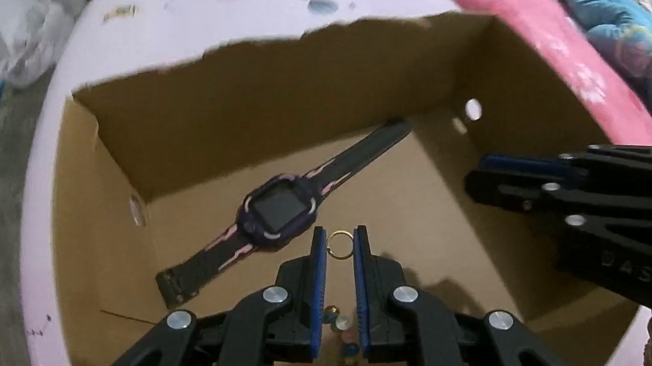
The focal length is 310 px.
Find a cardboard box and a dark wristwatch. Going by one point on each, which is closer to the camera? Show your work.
Cardboard box: at (182, 141), depth ~ 17.6 cm
Dark wristwatch: at (283, 206), depth ~ 20.2 cm
Depths: 17.6 < 20.2
Answer: cardboard box
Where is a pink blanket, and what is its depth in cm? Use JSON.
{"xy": [538, 18], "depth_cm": 41.8}
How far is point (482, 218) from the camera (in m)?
0.233
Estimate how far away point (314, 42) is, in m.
0.164
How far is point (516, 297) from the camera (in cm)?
19.8
